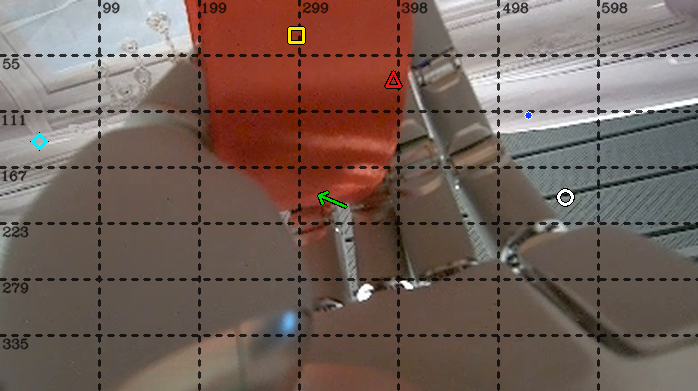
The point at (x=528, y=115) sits 25.3 inches from the camera.
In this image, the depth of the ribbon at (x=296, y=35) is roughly 2.9 inches.
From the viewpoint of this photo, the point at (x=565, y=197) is 56.6 inches away.
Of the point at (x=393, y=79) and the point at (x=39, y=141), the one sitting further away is the point at (x=39, y=141).
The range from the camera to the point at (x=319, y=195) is 3.7 inches.
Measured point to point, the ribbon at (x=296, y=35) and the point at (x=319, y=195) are 1.4 inches apart.
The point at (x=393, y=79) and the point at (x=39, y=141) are 26.4 inches apart.
